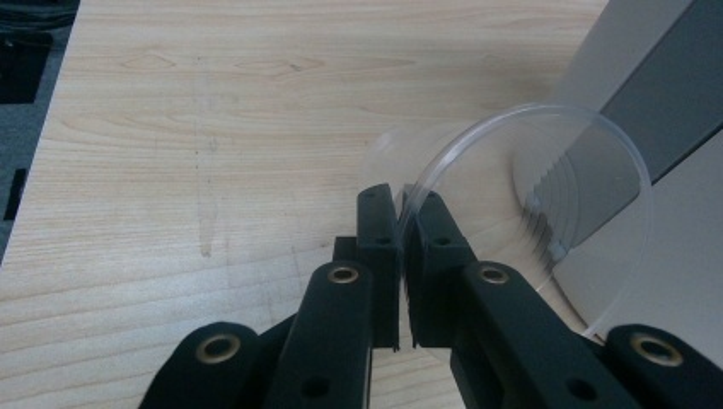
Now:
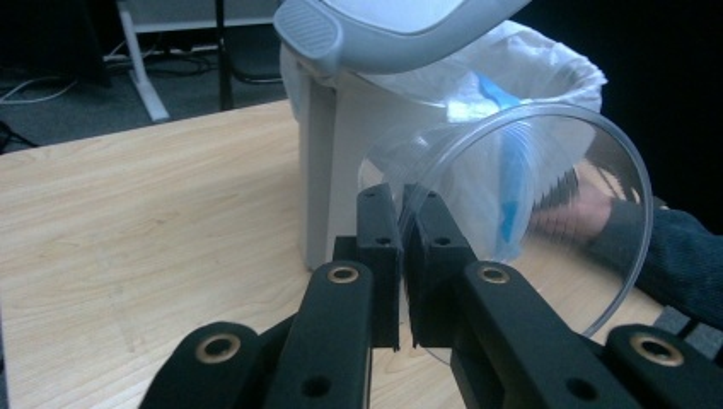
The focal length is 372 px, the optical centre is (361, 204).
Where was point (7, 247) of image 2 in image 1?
[86, 41]
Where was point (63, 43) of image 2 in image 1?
out of view
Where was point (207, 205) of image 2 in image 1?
[366, 64]
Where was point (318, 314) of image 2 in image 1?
on the gripper
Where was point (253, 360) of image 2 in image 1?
on the gripper
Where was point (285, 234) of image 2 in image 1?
[483, 142]
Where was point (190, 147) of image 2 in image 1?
out of view
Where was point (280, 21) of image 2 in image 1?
out of view
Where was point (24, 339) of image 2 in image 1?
[60, 176]
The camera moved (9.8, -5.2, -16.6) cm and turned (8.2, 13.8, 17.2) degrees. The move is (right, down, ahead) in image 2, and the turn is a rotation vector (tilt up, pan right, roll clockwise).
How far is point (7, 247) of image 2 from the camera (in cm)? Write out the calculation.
Same point in image 1: (86, 41)
Lens distortion: small
Without the rotation = (86, 41) rotated by (-8.2, -13.8, -17.2) degrees = (-109, 187)
Shift in x = -109 - 7 = -116 px
Pixels from centre = -109 - 361 = -470 px
Depth = (focal length * move right - pixels from centre * move ahead) / shift = (372 * 9.8 - (-470) * (-16.6)) / (-116) = (3645.6 - 7802) / (-116) = -4156.4 / (-116) = 35.8 cm
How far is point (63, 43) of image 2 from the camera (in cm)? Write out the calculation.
Same point in image 1: out of view, so can't triangulate
Estimated depth ~ 134.8 cm
